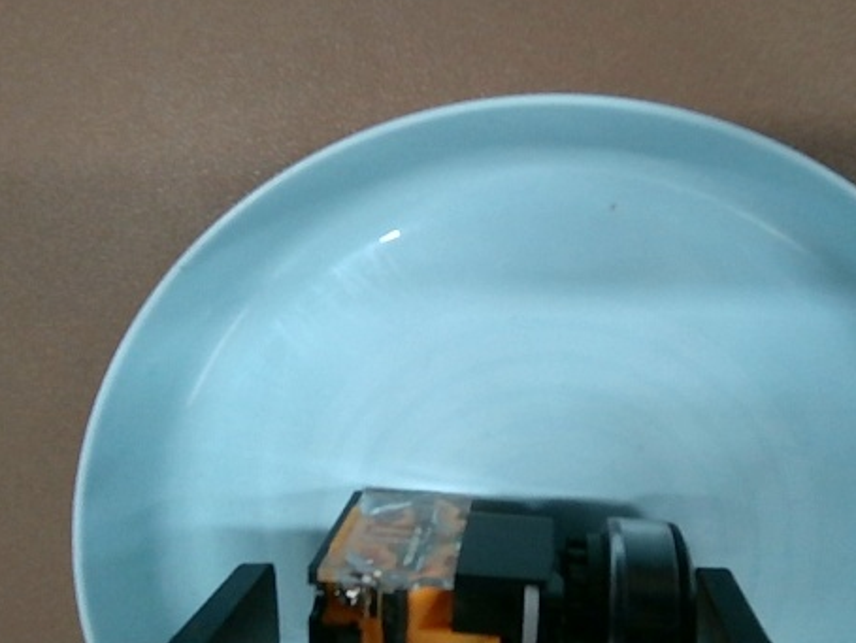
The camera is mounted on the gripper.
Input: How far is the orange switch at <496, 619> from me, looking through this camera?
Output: 12 cm
